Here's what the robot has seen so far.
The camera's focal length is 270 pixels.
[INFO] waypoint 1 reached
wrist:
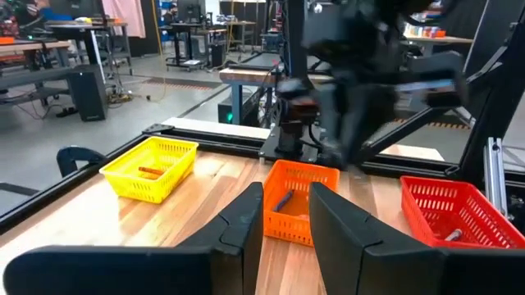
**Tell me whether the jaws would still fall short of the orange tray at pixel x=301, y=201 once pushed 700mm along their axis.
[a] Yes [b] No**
b

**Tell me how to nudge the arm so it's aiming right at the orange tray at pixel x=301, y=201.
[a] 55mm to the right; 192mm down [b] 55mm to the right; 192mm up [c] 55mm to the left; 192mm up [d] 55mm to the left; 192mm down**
a

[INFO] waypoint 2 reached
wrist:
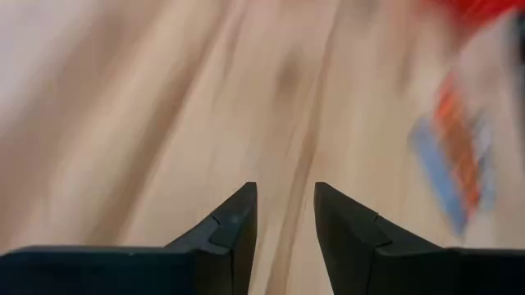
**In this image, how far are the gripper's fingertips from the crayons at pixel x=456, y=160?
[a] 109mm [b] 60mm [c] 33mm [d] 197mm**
d

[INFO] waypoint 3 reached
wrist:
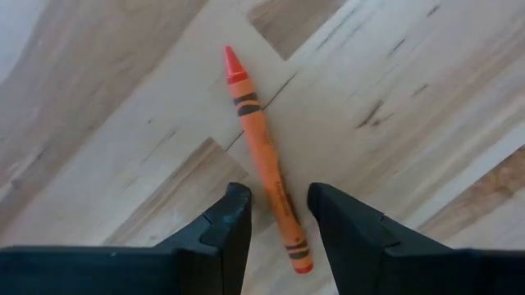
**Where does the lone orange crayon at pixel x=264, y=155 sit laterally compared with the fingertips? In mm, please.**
10mm to the left.

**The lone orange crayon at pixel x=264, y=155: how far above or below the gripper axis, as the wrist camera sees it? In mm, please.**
20mm up.

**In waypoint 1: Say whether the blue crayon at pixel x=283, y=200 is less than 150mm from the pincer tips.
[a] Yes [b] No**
b

